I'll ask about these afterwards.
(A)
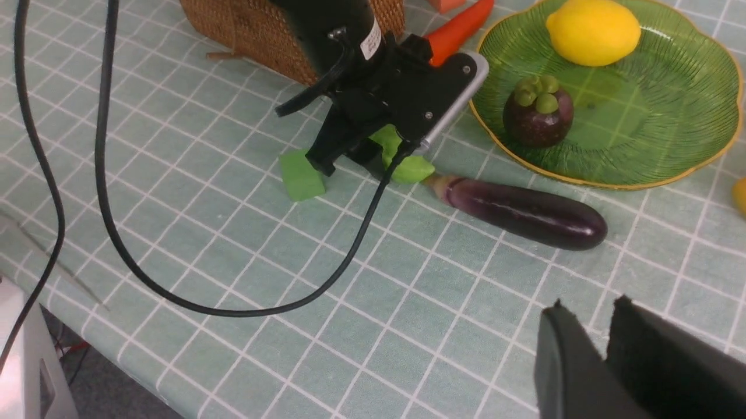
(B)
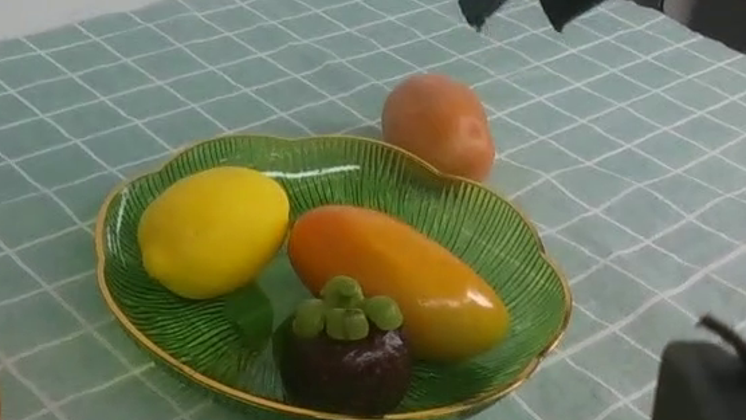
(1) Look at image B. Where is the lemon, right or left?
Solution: left
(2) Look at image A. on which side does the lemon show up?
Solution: right
